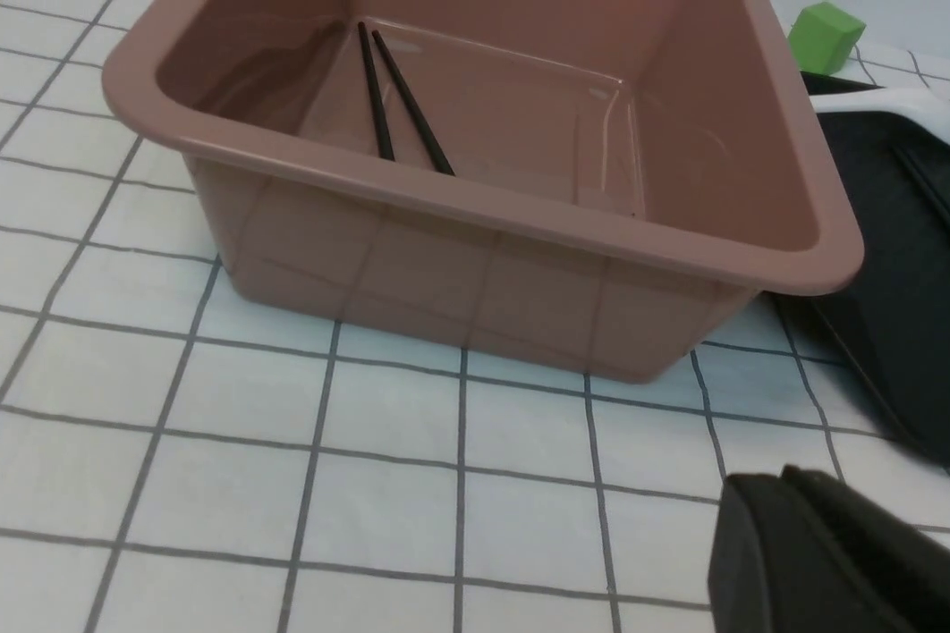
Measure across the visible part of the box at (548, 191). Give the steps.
Physical span: about 20.8 cm
Endpoints: (198, 191), (845, 191)
Span in pixels = 845 - 198 = 647 px
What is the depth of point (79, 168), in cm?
33.0
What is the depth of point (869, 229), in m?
0.414
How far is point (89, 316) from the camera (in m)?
0.278
